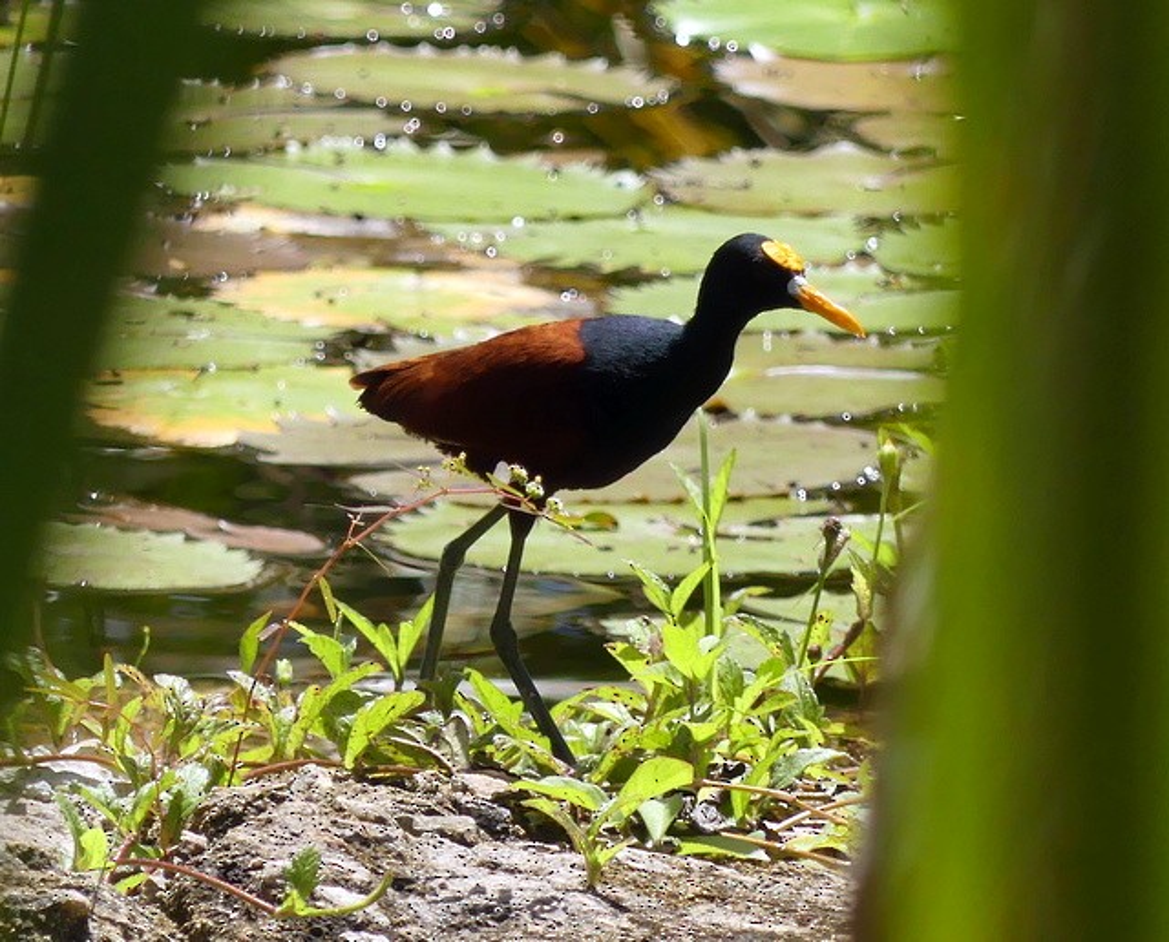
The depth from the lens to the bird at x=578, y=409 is 88.3 centimeters.
